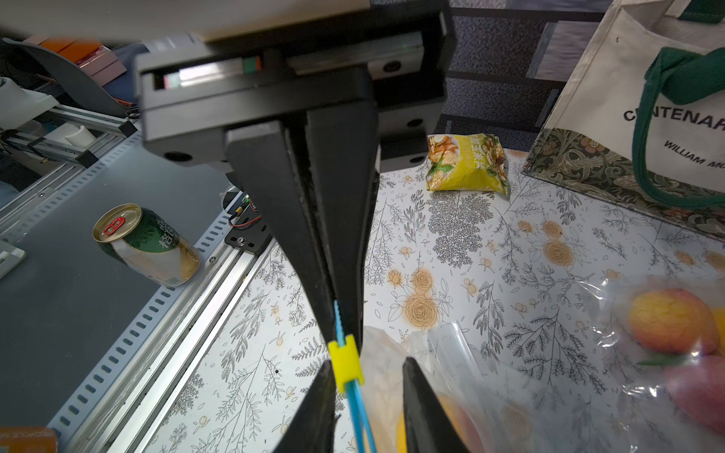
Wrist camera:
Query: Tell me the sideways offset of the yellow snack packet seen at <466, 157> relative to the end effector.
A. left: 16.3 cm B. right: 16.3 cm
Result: B. right: 16.3 cm
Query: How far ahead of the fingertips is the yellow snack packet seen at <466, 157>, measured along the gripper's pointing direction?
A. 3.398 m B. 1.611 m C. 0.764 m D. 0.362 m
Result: D. 0.362 m
